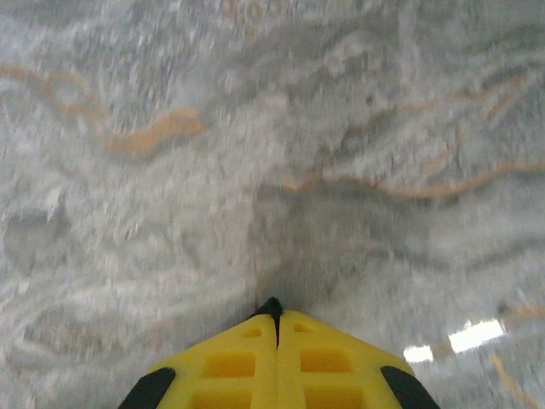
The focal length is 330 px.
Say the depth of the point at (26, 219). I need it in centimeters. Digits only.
11.0
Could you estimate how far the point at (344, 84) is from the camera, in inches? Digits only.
3.3
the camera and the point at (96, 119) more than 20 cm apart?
No.
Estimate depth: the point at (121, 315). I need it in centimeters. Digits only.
11.4
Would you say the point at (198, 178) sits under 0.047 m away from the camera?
No.
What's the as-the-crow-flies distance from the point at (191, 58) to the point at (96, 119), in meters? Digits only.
0.034
